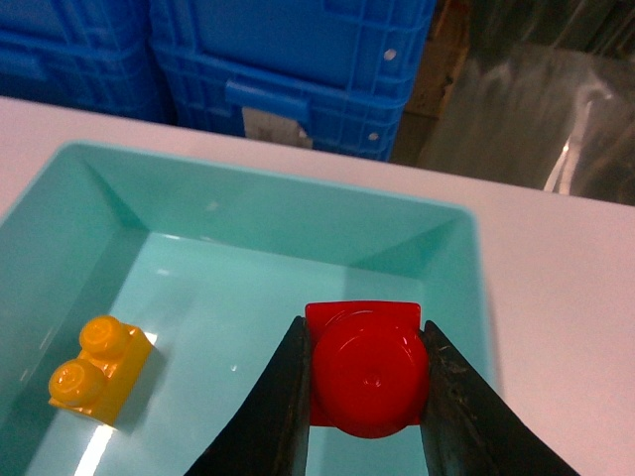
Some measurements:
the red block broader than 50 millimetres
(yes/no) no
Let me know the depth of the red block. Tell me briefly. The camera is separated from the red block by 83 millimetres.
